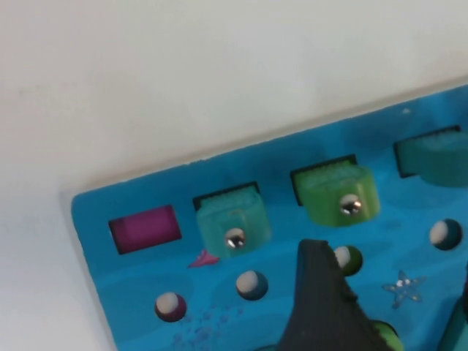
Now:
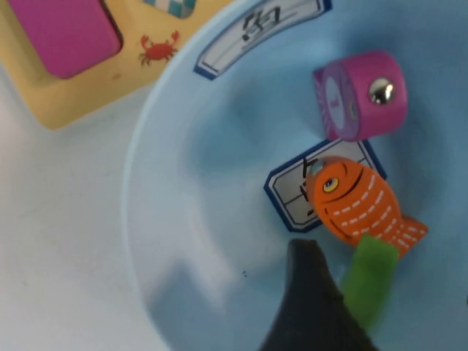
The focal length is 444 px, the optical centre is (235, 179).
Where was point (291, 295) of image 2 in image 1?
on the gripper
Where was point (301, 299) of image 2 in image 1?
on the gripper
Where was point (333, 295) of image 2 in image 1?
on the gripper
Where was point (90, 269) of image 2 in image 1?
out of view
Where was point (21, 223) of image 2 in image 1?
out of view
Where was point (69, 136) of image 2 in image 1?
out of view
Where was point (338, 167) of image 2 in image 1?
out of view
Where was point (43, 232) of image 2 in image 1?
out of view
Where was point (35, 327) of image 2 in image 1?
out of view
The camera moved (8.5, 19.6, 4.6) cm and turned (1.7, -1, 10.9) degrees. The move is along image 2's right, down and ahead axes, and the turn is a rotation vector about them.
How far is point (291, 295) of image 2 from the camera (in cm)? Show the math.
In image 1: it moves with the camera, so can't triangulate
Depth by eye: about 8.2 cm
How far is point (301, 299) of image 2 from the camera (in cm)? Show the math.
In image 1: it moves with the camera, so can't triangulate
Depth by eye: about 8.1 cm
